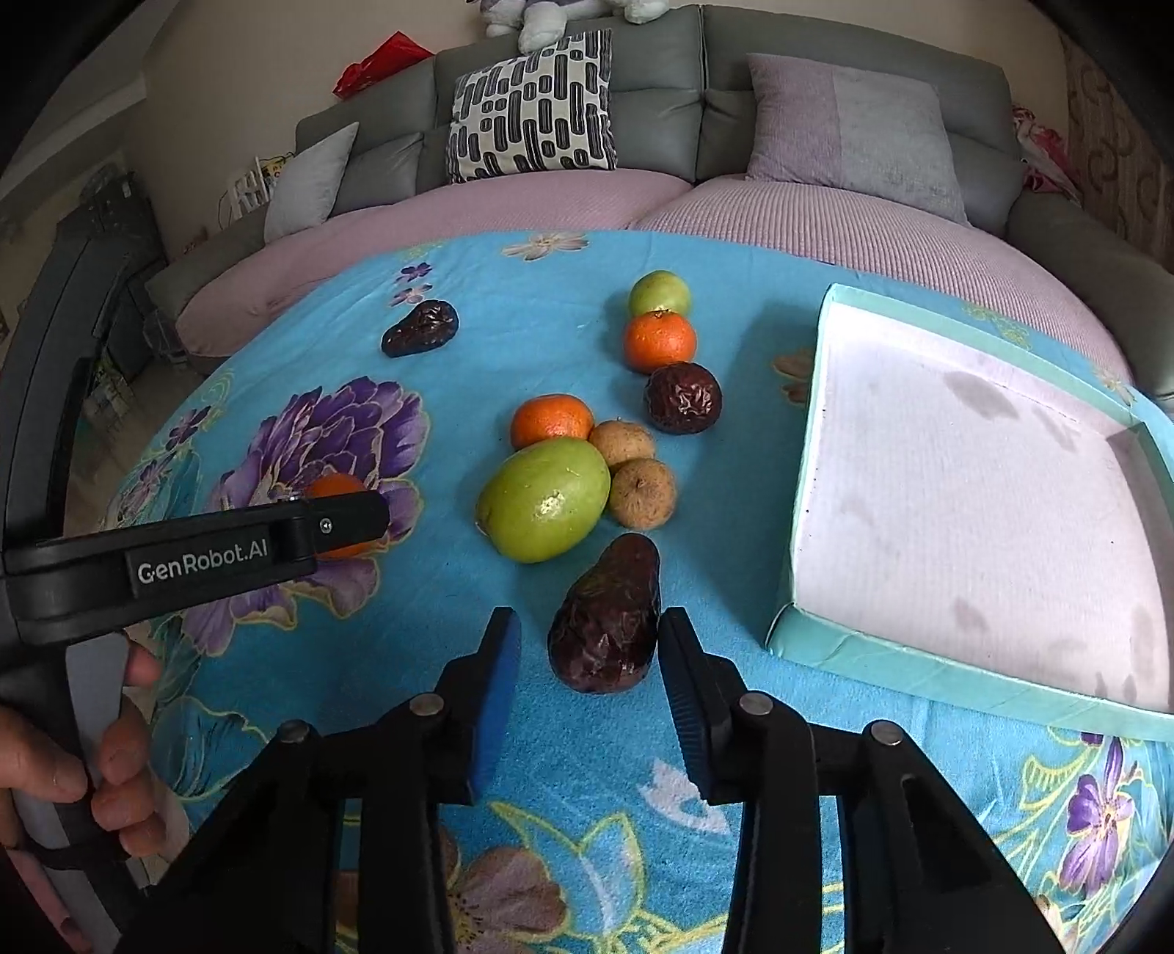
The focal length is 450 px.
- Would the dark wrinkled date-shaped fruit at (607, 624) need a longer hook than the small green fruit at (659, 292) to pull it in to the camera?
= no
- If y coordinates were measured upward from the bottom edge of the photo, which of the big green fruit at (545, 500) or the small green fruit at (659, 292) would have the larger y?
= the small green fruit
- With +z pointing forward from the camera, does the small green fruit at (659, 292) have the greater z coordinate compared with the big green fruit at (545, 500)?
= yes
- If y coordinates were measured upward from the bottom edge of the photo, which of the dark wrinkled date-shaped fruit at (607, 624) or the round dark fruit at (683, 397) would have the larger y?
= the round dark fruit
